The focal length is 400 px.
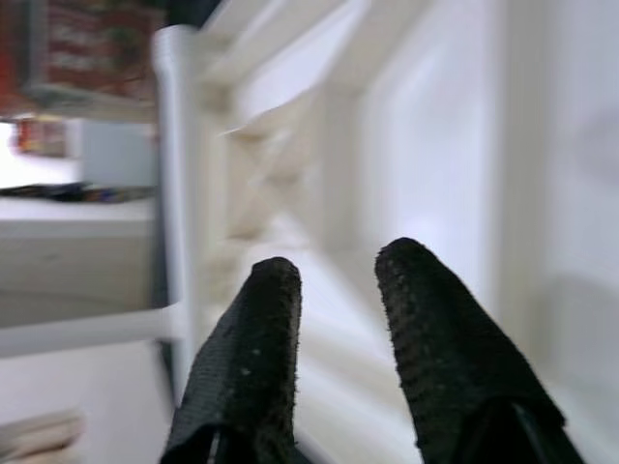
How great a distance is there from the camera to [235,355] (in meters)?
0.061

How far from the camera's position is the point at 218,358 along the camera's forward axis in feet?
0.206

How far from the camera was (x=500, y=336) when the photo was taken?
0.215 feet

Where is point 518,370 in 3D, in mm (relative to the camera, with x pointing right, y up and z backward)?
(33, -22, -62)

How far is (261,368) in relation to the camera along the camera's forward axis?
0.197 ft

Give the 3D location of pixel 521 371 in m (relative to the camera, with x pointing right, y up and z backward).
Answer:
(0.033, -0.022, -0.062)

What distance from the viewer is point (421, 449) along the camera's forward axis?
2.61 inches

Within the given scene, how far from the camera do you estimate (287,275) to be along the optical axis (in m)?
0.088

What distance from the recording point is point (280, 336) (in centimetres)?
6.6

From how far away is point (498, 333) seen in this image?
6.6cm

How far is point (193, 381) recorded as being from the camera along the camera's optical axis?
0.203 ft
